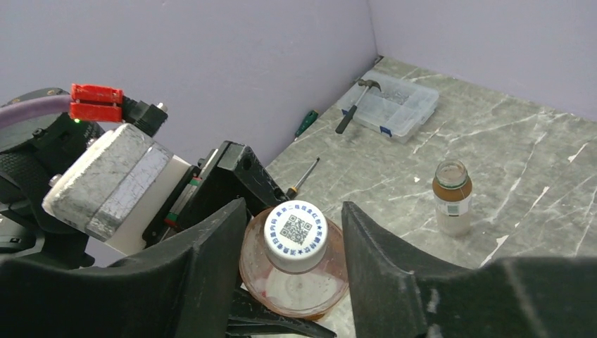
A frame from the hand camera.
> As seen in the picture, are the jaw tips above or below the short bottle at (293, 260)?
Above.
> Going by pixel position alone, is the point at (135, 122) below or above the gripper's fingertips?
Above.
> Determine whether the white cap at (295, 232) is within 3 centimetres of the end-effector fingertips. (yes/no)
yes
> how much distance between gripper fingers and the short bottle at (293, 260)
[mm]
29 millimetres.
